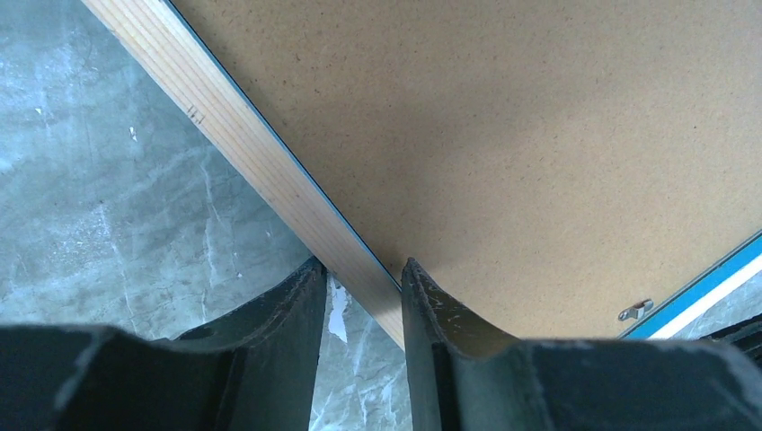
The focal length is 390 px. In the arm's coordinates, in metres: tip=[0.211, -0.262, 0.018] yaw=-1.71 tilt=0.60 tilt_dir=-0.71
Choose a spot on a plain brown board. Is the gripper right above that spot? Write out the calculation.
Plain brown board: pixel (522, 135)
Going straight down, the gripper lands at: (362, 260)
Offset right in the picture ≈ 0.064 m
Offset up in the picture ≈ 0.046 m
Picture right, in the arm's axes = (cos(yaw), sin(yaw)) = (cos(-1.71), sin(-1.71)) = (-0.139, -0.990)
Picture up, in the arm's axes = (-sin(yaw), cos(yaw)) = (0.990, -0.139)
Move = offset right × picture right + offset up × picture up = 0.064 × (-0.139, -0.990) + 0.046 × (0.990, -0.139) = (0.037, -0.070) m
Target = tip + move = (0.211, -0.262) + (0.037, -0.070) = (0.248, -0.332) m
Distance to move = √(0.037² + (-0.070)²) = 0.079 m
Lined up (within 0.02 m)? 0.079 ≥ 0.02, so no
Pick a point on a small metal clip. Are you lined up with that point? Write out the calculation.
Small metal clip: pixel (643, 305)
Going straight down, the gripper lands at: (362, 260)
Offset right in the picture ≈ 0.167 m
Offset up in the picture ≈ -0.056 m
Picture right, in the arm's axes = (cos(yaw), sin(yaw)) = (cos(-1.71), sin(-1.71)) = (-0.139, -0.990)
Picture up, in the arm's axes = (-sin(yaw), cos(yaw)) = (0.990, -0.139)
Move = offset right × picture right + offset up × picture up = 0.167 × (-0.139, -0.990) + (-0.056) × (0.990, -0.139) = (-0.079, -0.158) m
Target = tip + move = (0.211, -0.262) + (-0.079, -0.158) = (0.132, -0.420) m
Distance to move = √((-0.079)² + (-0.158)²) = 0.177 m
Lined up (within 0.02 m)? 0.177 ≥ 0.02, so no
